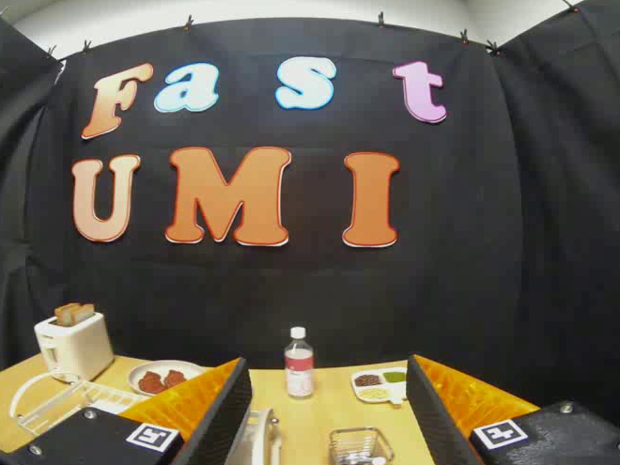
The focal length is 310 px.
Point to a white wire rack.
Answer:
(69, 400)

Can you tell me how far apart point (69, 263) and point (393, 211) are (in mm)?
1051

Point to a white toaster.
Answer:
[72,346]

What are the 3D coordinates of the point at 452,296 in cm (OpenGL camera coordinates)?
(42.1, -21.8, -82.8)

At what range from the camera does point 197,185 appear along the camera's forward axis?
811 millimetres

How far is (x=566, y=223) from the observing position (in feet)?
2.178

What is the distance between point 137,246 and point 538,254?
47.66 inches

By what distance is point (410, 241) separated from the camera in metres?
0.834

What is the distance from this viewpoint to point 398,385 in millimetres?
575

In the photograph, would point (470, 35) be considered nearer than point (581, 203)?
No

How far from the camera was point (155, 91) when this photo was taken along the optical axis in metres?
0.809

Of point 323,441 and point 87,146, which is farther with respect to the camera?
point 87,146

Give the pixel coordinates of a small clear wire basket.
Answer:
[361, 458]

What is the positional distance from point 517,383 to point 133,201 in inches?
54.68

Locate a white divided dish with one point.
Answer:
[379, 385]

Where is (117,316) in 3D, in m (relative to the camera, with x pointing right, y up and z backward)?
(-0.604, -0.294, -0.792)

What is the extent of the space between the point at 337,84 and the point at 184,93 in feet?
1.567

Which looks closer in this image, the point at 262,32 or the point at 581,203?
the point at 581,203

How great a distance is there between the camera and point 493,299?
0.815m

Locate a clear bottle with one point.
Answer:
[299,364]

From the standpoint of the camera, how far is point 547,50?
615 millimetres

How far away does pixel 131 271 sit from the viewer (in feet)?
2.623

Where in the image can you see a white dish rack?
[257,463]
